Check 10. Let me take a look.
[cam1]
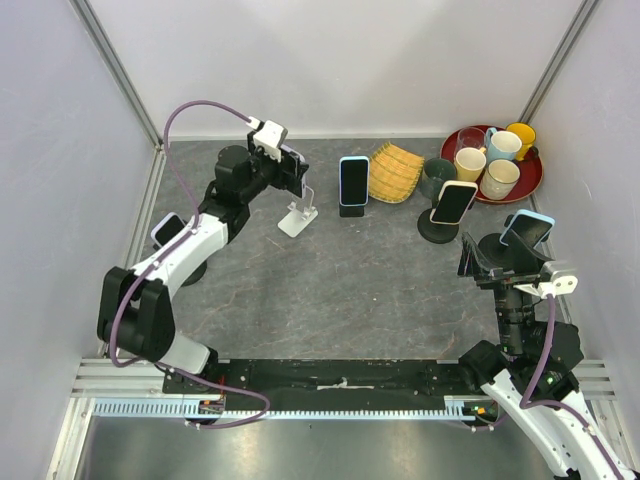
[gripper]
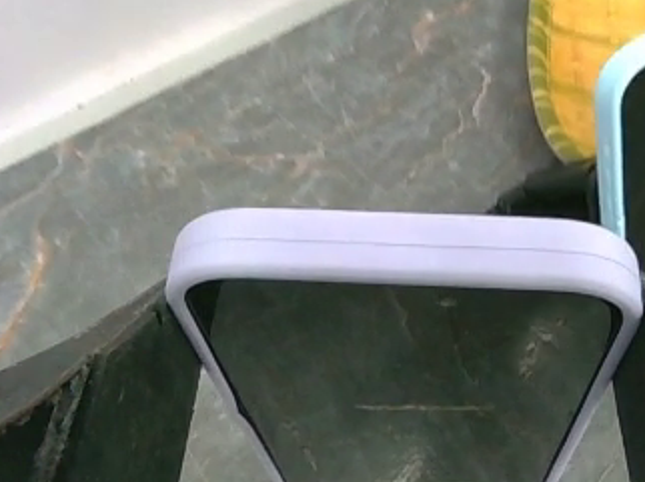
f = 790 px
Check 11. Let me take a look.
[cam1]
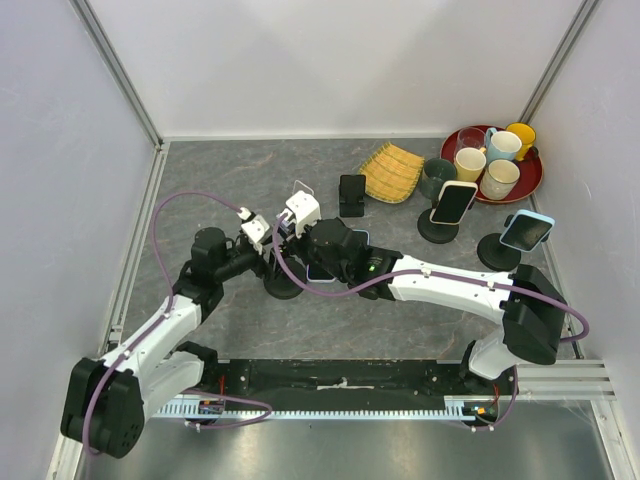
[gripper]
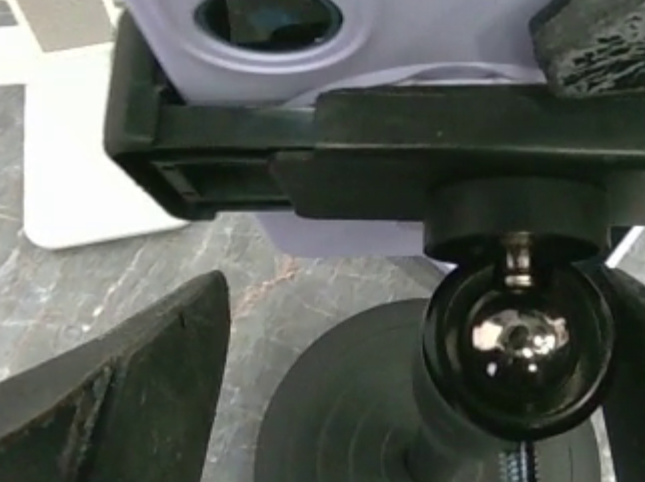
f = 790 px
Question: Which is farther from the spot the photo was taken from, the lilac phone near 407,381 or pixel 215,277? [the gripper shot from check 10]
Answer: the lilac phone near 407,381

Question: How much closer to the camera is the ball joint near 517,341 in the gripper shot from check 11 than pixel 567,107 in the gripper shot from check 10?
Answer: 33.4 cm

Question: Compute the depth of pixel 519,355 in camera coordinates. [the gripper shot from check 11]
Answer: 10.2 cm

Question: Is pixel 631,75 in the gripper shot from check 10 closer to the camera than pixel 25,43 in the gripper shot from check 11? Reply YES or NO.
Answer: YES

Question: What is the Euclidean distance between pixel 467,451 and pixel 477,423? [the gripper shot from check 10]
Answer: 1.9 cm

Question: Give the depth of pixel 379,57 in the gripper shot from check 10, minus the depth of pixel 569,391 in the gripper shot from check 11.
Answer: 39.5 cm

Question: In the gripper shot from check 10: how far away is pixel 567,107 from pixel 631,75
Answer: 20.1 cm

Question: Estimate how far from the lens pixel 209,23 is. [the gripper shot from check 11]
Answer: 8.5 cm

